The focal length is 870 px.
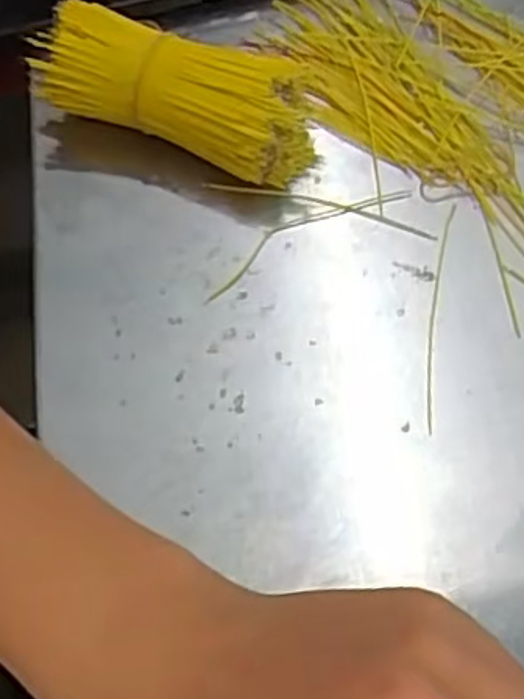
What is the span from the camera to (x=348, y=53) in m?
0.371

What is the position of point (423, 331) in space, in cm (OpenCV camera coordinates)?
(6.0, -0.7, 32.2)

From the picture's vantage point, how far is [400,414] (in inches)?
12.19

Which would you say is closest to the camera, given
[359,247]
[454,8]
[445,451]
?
[445,451]

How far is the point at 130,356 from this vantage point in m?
0.331

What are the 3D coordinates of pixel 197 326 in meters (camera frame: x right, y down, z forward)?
(-0.024, -0.009, 0.332)

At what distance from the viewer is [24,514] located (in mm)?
267

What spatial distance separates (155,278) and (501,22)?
0.189 metres

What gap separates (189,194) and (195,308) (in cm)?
5.8

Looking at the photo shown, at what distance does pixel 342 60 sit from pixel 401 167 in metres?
0.060

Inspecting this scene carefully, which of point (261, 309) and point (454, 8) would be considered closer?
point (261, 309)

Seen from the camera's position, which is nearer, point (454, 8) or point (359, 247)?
point (359, 247)

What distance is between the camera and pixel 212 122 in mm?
331

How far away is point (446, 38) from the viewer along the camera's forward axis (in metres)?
0.369

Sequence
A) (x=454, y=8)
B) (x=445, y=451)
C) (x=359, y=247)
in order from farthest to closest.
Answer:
(x=454, y=8), (x=359, y=247), (x=445, y=451)

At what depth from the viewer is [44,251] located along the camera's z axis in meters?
0.352

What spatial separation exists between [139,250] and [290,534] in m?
0.127

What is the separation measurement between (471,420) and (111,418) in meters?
0.129

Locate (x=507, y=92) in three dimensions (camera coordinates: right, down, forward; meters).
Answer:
(0.102, -0.106, 0.352)

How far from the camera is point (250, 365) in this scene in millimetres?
322

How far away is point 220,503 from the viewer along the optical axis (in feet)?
1.001

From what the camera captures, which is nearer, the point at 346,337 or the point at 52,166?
the point at 346,337

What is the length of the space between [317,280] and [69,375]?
99 millimetres
